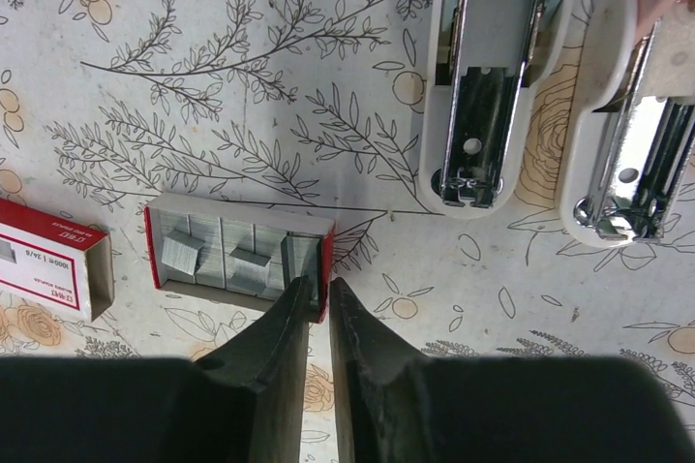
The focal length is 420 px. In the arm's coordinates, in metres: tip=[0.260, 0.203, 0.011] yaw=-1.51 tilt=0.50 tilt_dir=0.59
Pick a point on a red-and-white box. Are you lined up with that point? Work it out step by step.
Red-and-white box: pixel (24, 250)
Going straight down, the gripper lands at: (318, 286)
Offset right in the image: about -0.124 m
Offset up in the image: about 0.004 m
Image right, in the arm's axes = (cos(yaw), sin(yaw)) = (cos(-1.51), sin(-1.51)) = (0.061, -0.998)
Image up, in the arm's axes = (-sin(yaw), cos(yaw)) = (0.998, 0.061)
Move = offset right * image right + offset up * image up = -0.124 * (0.061, -0.998) + 0.004 * (0.998, 0.061) = (-0.004, 0.124) m
Target = tip + move = (0.260, 0.203) + (-0.004, 0.124) = (0.256, 0.327) m
Distance to move = sqrt((-0.004)^2 + 0.124^2) = 0.124 m
Lined up (within 0.02 m)? 0.124 >= 0.02, so no
